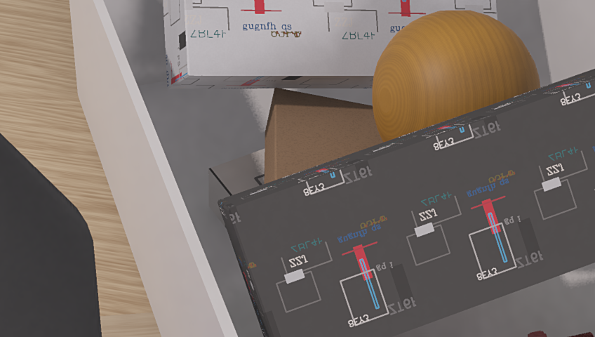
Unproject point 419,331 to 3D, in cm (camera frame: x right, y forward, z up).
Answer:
(6.1, 67.7, -8.1)

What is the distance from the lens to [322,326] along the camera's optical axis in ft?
1.739

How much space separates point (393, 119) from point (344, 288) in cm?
12.5

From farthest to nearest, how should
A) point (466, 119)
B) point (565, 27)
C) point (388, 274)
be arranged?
point (565, 27)
point (466, 119)
point (388, 274)

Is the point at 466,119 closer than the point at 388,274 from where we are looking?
No

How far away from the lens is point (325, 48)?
0.701m

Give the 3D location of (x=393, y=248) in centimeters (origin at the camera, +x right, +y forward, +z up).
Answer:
(3.8, 53.3, -3.2)

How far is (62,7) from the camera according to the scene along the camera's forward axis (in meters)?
0.879

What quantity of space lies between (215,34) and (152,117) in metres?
0.126

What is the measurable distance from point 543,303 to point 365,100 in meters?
0.183

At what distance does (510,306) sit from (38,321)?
37.6 centimetres

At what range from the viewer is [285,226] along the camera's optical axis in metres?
0.527

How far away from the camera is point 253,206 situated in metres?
0.525

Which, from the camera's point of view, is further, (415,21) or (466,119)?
(415,21)

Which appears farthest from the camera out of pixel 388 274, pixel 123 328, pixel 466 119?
pixel 123 328

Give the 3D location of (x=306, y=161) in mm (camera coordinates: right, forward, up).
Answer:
(5, 650, 4)

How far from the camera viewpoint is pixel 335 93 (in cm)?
81.7

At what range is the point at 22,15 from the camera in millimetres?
871

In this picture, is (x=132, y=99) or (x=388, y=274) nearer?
(x=388, y=274)

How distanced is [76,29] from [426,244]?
0.306 m

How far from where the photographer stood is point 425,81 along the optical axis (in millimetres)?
615

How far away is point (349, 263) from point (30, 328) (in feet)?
0.637

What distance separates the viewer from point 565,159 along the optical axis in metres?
0.541
